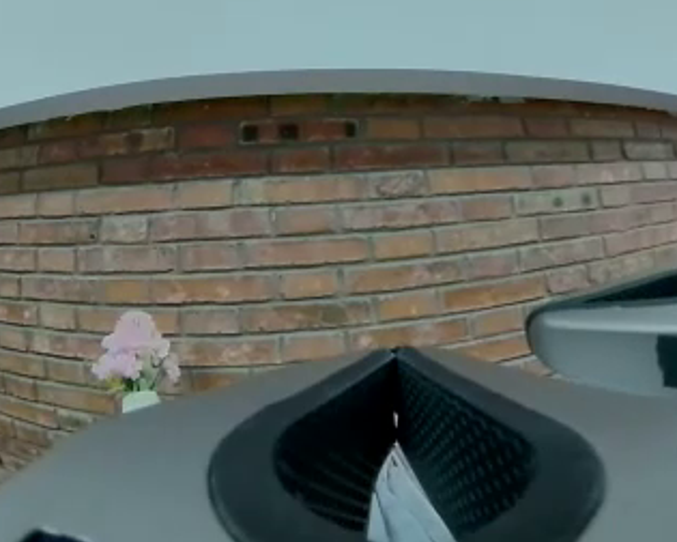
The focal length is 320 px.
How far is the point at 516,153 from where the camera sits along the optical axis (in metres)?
0.579

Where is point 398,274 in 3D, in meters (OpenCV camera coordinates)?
(0.111, 0.008, 0.600)

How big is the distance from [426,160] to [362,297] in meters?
0.293

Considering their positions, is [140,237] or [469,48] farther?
[140,237]

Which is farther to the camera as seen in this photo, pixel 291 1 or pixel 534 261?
pixel 534 261

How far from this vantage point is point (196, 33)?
1.384 ft

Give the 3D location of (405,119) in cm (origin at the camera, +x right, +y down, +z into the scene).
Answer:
(12.6, -29.6, 57.4)

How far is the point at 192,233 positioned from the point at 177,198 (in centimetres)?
7.3

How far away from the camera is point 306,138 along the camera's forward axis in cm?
57.8

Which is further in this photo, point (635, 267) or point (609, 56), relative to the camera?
point (635, 267)

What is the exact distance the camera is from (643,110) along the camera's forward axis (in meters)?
0.565

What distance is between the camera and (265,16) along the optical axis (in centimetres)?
41.9

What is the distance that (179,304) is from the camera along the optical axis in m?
0.607

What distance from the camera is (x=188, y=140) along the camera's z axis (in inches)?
22.78

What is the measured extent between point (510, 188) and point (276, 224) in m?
0.474

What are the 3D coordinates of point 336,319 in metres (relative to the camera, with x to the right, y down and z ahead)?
(-0.005, 0.089, 0.607)

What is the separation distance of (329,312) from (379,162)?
0.974ft

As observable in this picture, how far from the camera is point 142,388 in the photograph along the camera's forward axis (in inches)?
18.33

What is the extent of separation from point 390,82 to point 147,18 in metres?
0.445

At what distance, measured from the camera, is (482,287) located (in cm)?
60.2

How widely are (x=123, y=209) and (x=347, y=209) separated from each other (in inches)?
17.42
